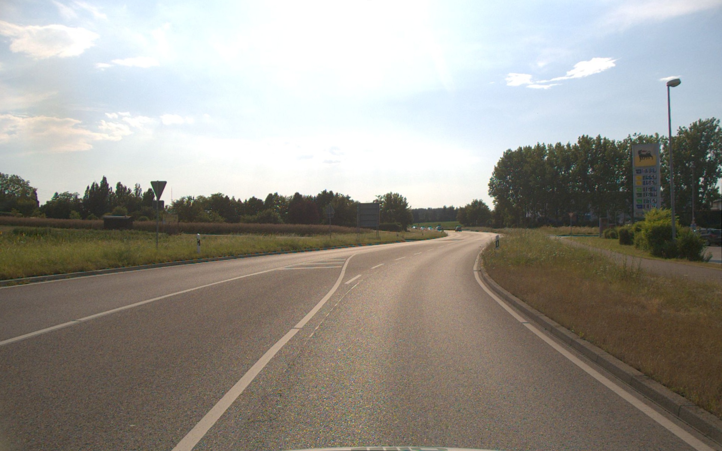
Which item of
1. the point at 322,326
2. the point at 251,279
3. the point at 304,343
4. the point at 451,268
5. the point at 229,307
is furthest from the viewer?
the point at 451,268

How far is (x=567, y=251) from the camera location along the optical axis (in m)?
23.0

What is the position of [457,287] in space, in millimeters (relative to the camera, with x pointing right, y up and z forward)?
(2308, -1597, 15465)

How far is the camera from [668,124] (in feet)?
95.4

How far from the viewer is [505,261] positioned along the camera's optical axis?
71.0 ft

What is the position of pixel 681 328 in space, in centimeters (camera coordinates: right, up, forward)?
(420, -135, 809)

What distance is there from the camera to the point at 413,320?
1006 cm

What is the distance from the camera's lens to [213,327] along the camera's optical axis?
901 centimetres

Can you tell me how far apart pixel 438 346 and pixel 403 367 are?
4.28 ft

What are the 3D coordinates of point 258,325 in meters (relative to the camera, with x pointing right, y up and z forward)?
(-1.65, -1.50, 9.24)

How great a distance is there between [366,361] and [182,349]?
2246mm

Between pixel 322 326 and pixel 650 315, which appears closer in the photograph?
pixel 322 326

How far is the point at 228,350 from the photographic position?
7.38 meters

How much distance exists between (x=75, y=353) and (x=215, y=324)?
2.45 metres

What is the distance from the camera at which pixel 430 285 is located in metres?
15.9

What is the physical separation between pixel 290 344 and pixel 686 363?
453 cm

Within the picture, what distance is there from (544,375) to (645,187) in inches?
1609

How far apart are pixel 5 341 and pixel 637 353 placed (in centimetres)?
744

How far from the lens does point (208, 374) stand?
244 inches

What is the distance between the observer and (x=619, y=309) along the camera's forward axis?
32.8 ft

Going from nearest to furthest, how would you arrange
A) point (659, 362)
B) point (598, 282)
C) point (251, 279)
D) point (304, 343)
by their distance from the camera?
1. point (659, 362)
2. point (304, 343)
3. point (598, 282)
4. point (251, 279)

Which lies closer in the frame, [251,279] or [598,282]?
[598,282]

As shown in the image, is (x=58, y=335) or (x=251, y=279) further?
(x=251, y=279)
